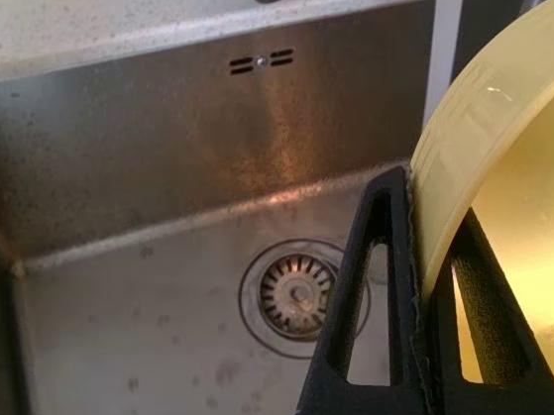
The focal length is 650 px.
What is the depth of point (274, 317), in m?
0.54
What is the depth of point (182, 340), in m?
0.53
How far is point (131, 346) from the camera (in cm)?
51.8
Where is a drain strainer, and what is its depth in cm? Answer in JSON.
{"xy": [289, 277], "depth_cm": 56.1}
